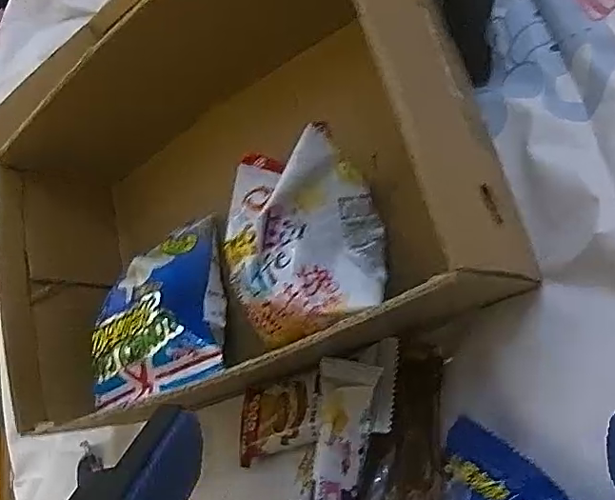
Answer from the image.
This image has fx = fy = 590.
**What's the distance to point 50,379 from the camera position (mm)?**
335 millimetres

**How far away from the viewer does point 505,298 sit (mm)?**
231 millimetres

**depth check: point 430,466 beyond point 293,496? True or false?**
False

